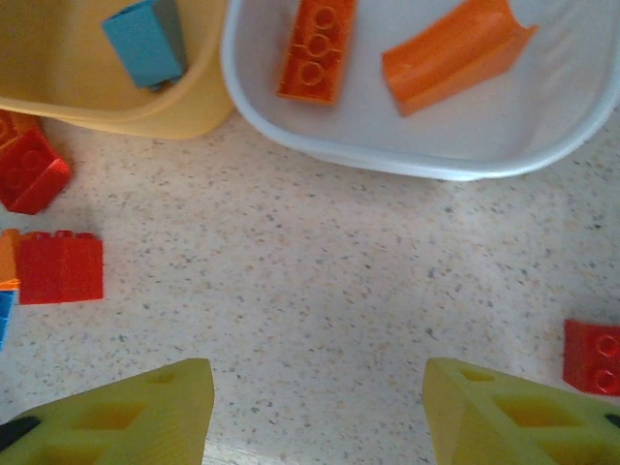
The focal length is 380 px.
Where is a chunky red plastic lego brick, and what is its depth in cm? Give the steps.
Location: (59, 265)
Opposite edges: (59, 231), (61, 301)
Apparent size = sqrt((61 - 59)^2 + (301 - 231)^2) = 70 px
Actual size ≈ 4.2 cm
Depth = focal length * actual size / apparent size = 380 * 4.2 / 70 = 22.8 cm
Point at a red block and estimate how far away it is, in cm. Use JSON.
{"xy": [591, 344], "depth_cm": 17.3}
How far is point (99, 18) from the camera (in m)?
0.258
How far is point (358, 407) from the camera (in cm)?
21.0
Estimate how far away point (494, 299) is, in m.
0.202
